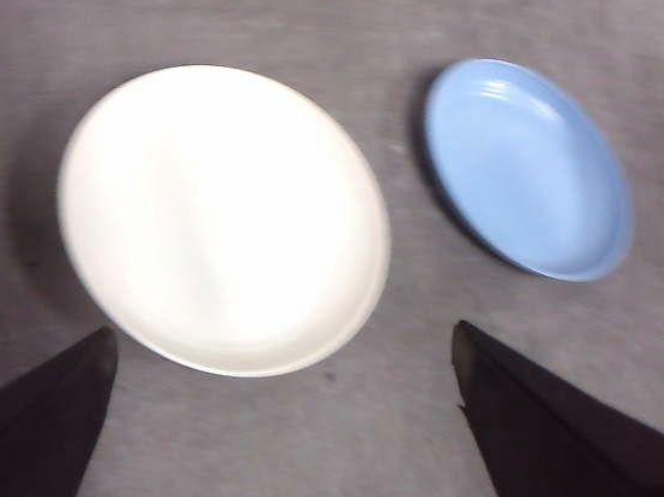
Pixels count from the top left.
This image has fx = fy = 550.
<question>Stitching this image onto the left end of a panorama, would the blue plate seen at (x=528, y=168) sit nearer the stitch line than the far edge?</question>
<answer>yes</answer>
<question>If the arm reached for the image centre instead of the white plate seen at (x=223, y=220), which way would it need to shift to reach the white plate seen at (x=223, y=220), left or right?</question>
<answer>left</answer>
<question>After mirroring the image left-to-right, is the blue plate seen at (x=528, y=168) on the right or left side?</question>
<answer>left</answer>
